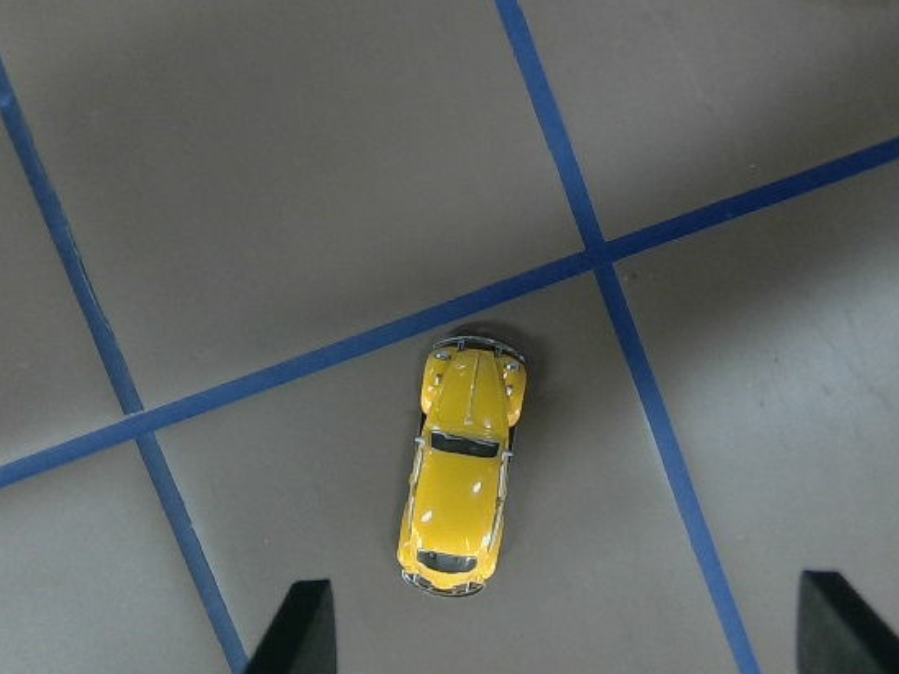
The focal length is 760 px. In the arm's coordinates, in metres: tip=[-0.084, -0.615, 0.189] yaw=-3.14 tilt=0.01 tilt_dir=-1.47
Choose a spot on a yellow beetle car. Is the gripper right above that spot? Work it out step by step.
Yellow beetle car: pixel (473, 387)
Where the gripper would land: (529, 410)
Offset right in the picture: about -0.025 m
Offset up in the picture: about 0.014 m
Picture right, in the arm's axes = (cos(yaw), sin(yaw)) = (cos(-3.14), sin(-3.14)) = (-1.000, -0.002)
Picture up, in the arm's axes = (-sin(yaw), cos(yaw)) = (0.002, -1.000)
Move = offset right * picture right + offset up * picture up = -0.025 * (-1.000, -0.002) + 0.014 * (0.002, -1.000) = (0.025, -0.014) m
Target = tip + move = (-0.084, -0.615) + (0.025, -0.014) = (-0.059, -0.629) m
Distance to move = sqrt(0.025^2 + (-0.014)^2) = 0.029 m
Lined up (within 0.02 m)? 0.029 >= 0.02, so no
